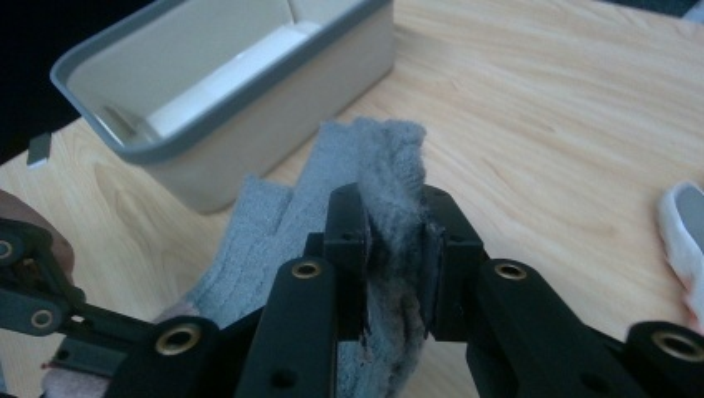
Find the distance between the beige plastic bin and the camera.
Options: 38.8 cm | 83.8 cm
38.8 cm
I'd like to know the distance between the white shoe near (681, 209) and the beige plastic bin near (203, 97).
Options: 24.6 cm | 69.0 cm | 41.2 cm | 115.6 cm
41.2 cm
